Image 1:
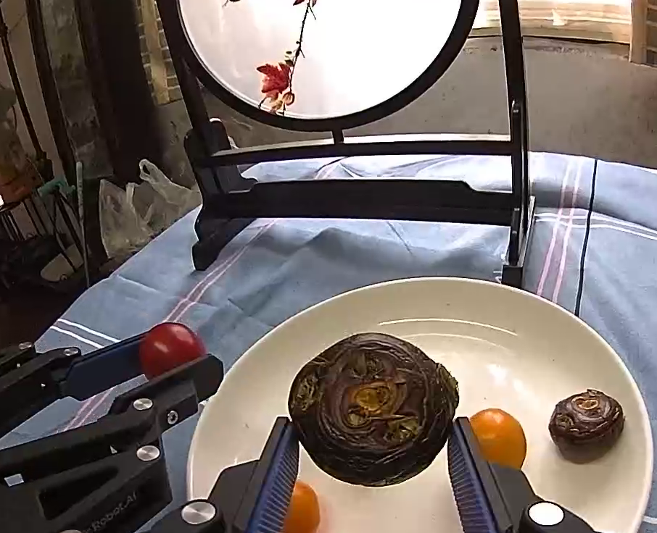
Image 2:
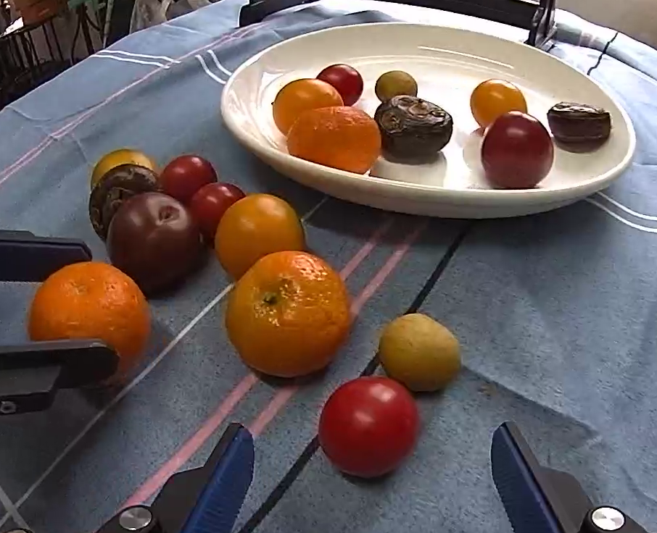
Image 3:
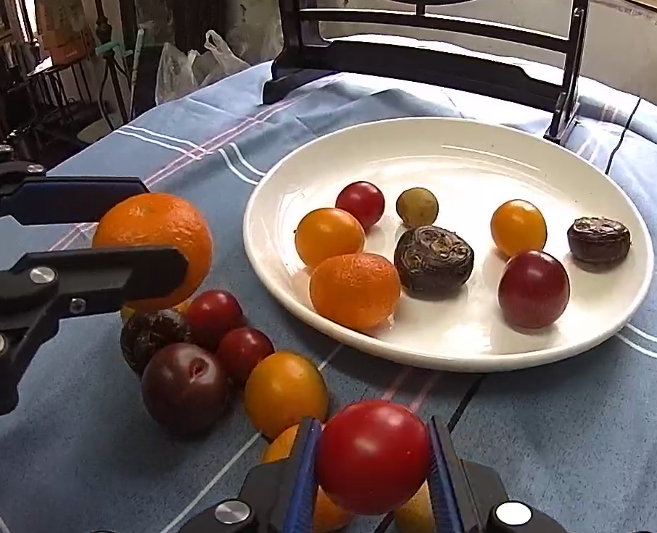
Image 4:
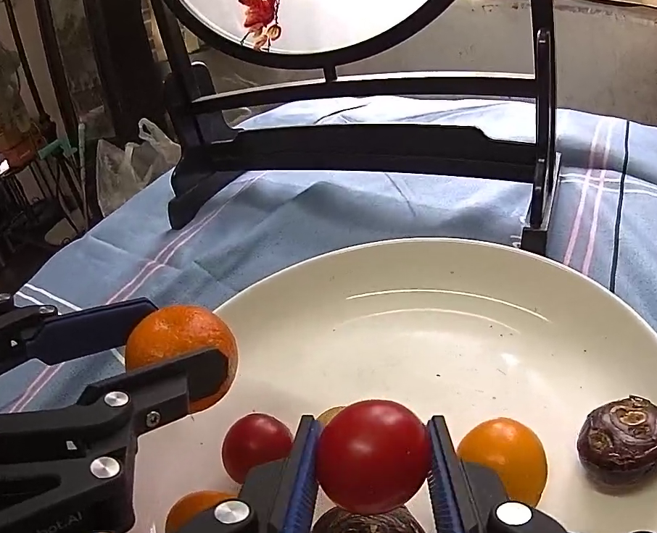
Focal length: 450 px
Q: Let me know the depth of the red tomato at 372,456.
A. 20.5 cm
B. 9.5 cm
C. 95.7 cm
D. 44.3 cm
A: B. 9.5 cm
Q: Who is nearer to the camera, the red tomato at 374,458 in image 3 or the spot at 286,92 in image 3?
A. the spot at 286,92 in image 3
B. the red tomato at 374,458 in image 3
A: B. the red tomato at 374,458 in image 3
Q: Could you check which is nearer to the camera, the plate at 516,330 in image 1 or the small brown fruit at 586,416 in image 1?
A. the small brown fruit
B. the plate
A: A. the small brown fruit
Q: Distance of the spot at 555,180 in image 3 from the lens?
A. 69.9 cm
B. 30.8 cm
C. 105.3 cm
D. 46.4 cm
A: B. 30.8 cm
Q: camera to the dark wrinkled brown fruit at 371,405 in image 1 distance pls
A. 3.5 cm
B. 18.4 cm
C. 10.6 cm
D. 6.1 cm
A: C. 10.6 cm
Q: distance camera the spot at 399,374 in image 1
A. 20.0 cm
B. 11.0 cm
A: B. 11.0 cm
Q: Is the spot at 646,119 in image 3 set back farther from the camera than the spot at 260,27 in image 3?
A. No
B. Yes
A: A. No
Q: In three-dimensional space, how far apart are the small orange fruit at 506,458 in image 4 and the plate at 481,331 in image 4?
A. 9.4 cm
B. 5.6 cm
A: A. 9.4 cm
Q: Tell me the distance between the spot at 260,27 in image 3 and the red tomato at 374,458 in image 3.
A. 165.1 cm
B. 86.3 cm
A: A. 165.1 cm
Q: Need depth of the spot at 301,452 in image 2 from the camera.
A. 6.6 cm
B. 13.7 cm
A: B. 13.7 cm
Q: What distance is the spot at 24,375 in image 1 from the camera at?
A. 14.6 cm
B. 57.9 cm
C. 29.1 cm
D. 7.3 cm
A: A. 14.6 cm
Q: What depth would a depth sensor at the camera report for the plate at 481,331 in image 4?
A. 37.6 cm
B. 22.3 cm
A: B. 22.3 cm
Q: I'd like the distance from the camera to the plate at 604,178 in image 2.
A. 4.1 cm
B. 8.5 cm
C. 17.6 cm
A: C. 17.6 cm
